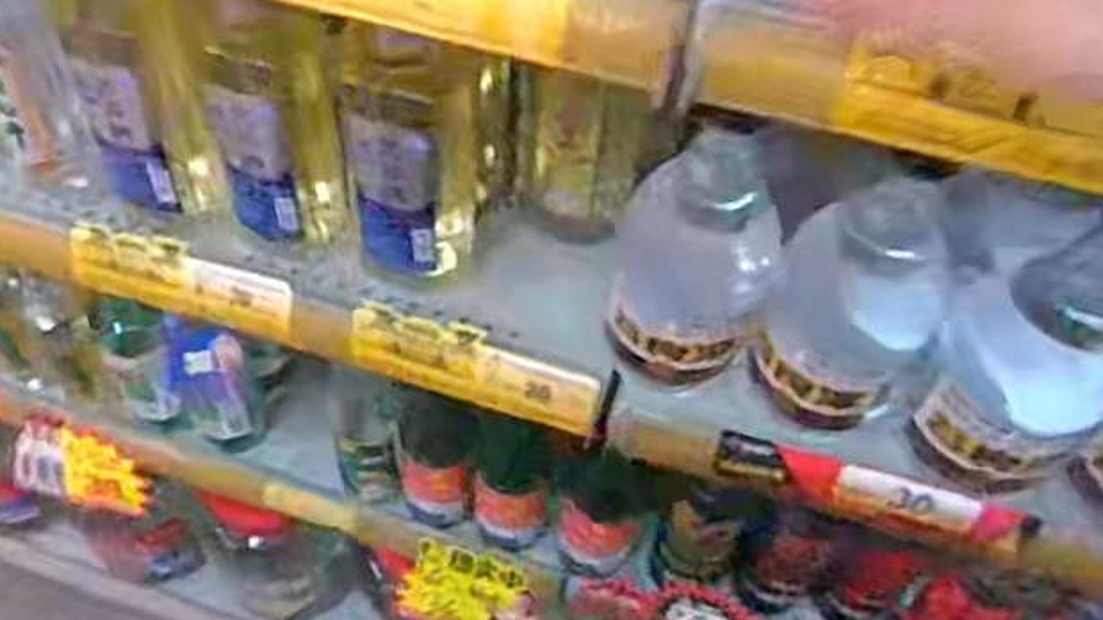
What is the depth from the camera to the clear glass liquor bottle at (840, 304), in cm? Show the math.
Edges: (905, 178), (812, 430)
Physical span across the line of sight ~ 14.9 cm
Span in pixels = sqrt((905 - 812)**2 + (430 - 178)**2) = 269 px
Focal length ~ 1130 px
Distance = focal length * physical span / span in pixels = 1130 * 14.9 / 269 = 62.6 cm
